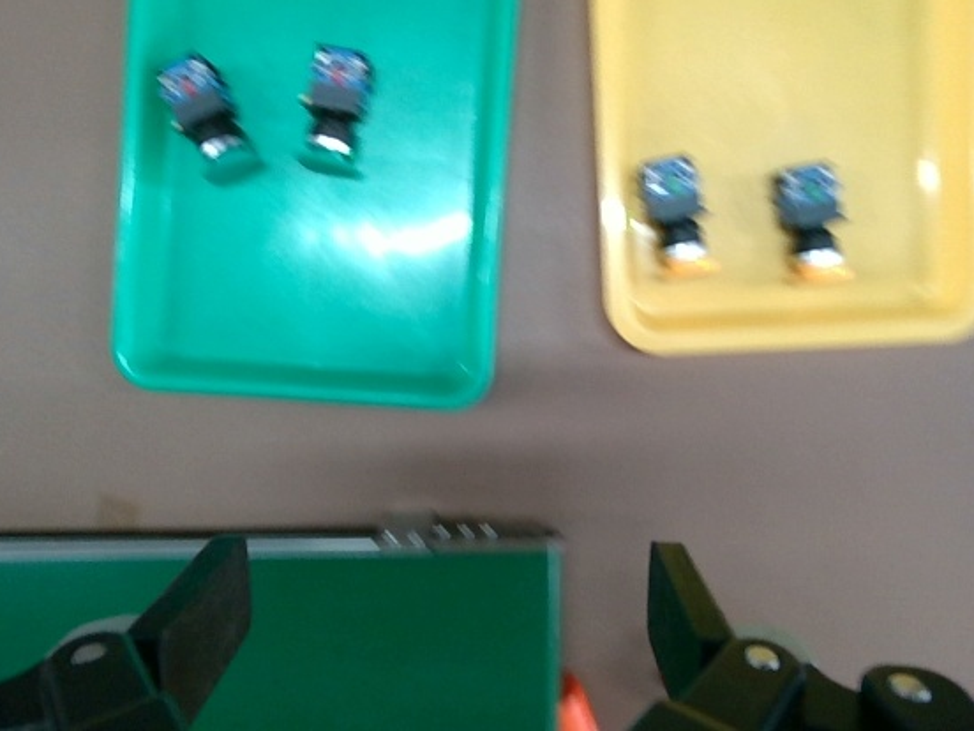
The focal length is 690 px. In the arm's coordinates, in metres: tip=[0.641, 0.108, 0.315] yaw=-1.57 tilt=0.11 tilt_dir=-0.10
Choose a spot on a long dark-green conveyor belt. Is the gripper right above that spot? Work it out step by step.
Long dark-green conveyor belt: pixel (283, 634)
Where the gripper would land: (475, 397)
Error right in the image ≈ -0.119 m
Error up in the image ≈ -0.137 m
Image right, in the arm's axes = (cos(yaw), sin(yaw)) = (cos(-1.57), sin(-1.57)) = (0.001, -1.000)
Image up, in the arm's axes = (-sin(yaw), cos(yaw)) = (1.000, 0.001)
Move = error right * image right + error up * image up = -0.119 * (0.001, -1.000) + (-0.137) * (1.000, 0.001) = (-0.137, 0.119) m
New position = tip + move = (0.641, 0.108) + (-0.137, 0.119) = (0.504, 0.227) m
Length of the move = sqrt((-0.137)^2 + 0.119^2) = 0.181 m
Lined up (within 0.02 m)? 0.181 >= 0.02, so no
